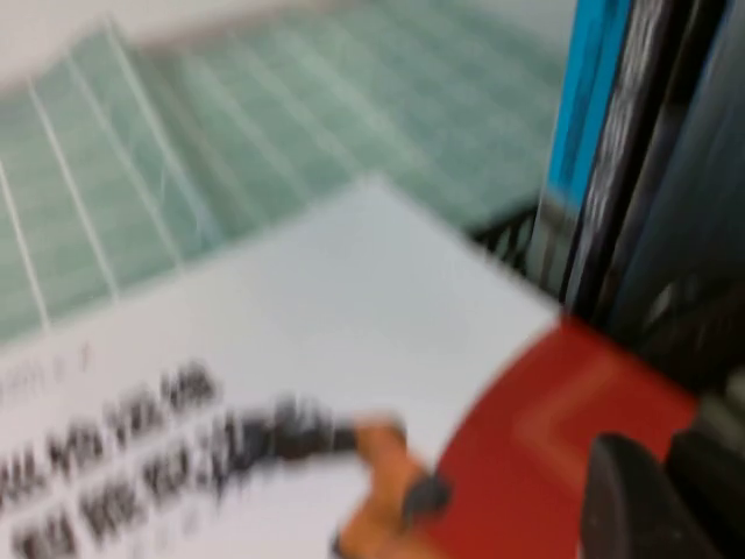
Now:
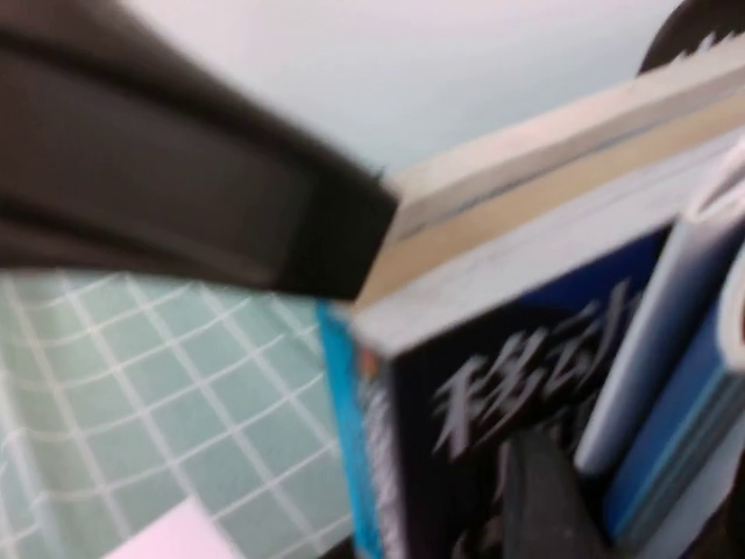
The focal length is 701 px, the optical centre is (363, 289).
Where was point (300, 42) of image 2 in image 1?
out of view
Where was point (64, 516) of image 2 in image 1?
[227, 219]
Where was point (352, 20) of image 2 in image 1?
out of view
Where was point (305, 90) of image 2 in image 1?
out of view
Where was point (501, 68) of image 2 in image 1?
out of view
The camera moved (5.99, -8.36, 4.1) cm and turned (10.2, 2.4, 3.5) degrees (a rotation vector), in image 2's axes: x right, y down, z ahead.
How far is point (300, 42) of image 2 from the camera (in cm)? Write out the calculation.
Same point in image 1: out of view, so can't triangulate
Estimated depth ≈ 54.5 cm
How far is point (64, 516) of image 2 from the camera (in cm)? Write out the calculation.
Same point in image 1: (227, 219)
Lens distortion: small
With the camera's turn undone = (227, 219) rotated by (-10.2, -2.4, -3.5) degrees = (196, 353)
Shift in y = 353 − 516 = -163 px
Pixels from centre = 353 − 289 = 64 px
Depth = (focal length × move down − pixels from centre × move ahead) ÷ shift = (701 × (-8.36) − 64 × 4.1) ÷ (-163) = (-5860.36 − 262.4) ÷ (-163) = -6122.76 ÷ (-163) = 37.6 cm
